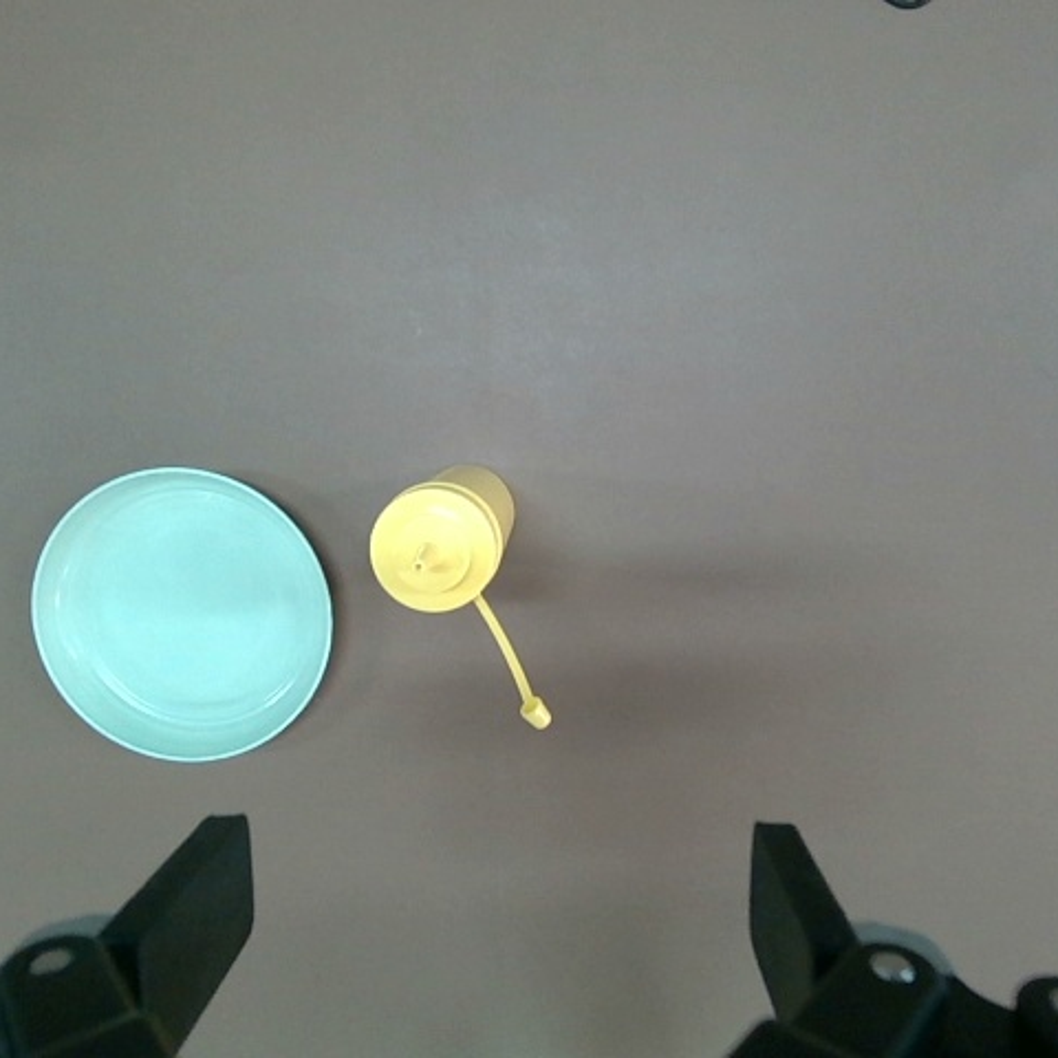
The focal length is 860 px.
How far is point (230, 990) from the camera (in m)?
0.620
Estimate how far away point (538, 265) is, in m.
0.556
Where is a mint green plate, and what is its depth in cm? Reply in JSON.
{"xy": [179, 594], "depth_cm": 57.4}
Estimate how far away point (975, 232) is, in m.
0.554
